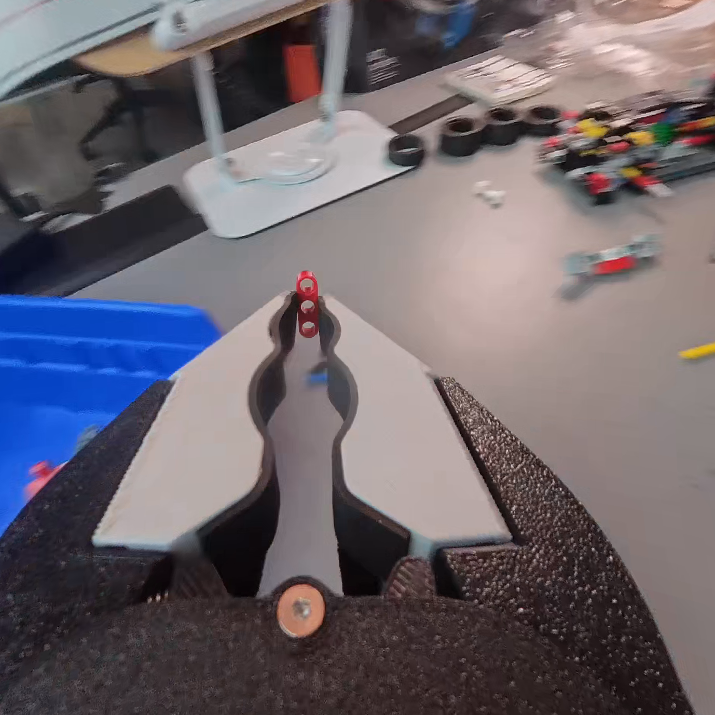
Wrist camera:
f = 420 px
Operator: What is the distance between the camera and point (486, 294)? Tell me briefly.
Robot: 315 millimeters from the camera.
Operator: Let me know the depth of point (379, 551). Tell me briefly.
Robot: I'd estimate 74 millimeters.
Operator: Which is nearer to us in this shot, point (328, 292) or point (675, 649)? Tell me briefly.
Robot: Going with point (675, 649).
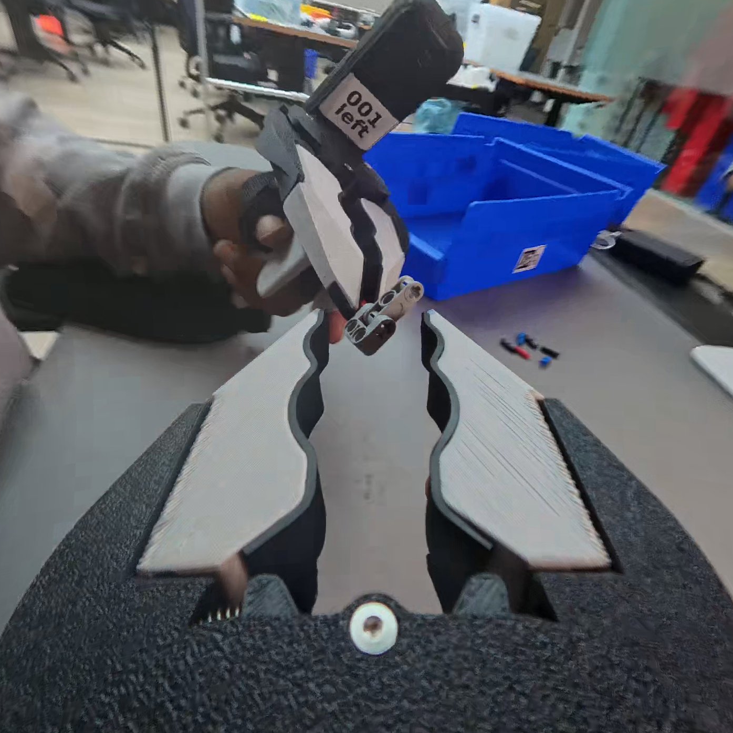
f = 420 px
Operator: What is the distance between the camera and point (629, 278)? Tell me briefly.
Robot: 538 millimeters from the camera.
Operator: Let me know the depth of point (13, 81). Tell me briefly.
Robot: I'd estimate 3205 millimeters.
Operator: Which is nearer to us in this shot, point (644, 45) or point (605, 148)? Tell me briefly.
Robot: Going with point (605, 148).
